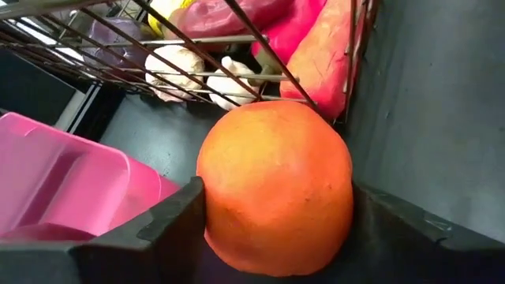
Quick one: fingertip distance to the round orange toy fruit at (x=275, y=187)? Tell me briefly.

Looks like 2.3 centimetres.

